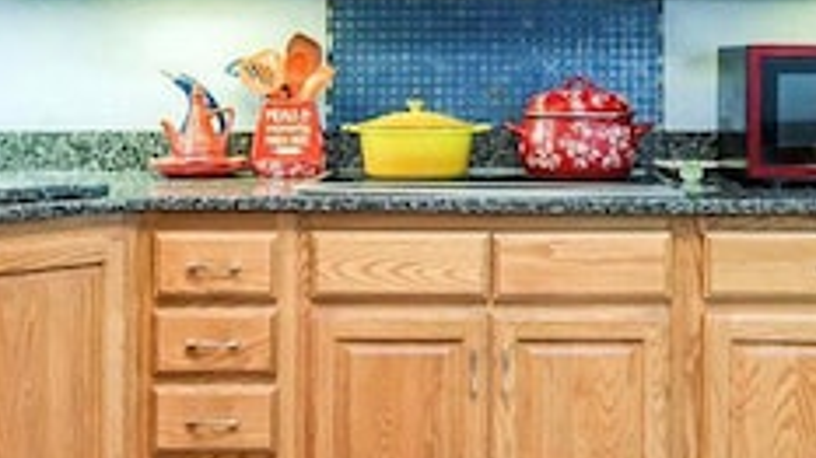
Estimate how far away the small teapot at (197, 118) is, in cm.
315.2
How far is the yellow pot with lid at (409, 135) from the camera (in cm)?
309.2
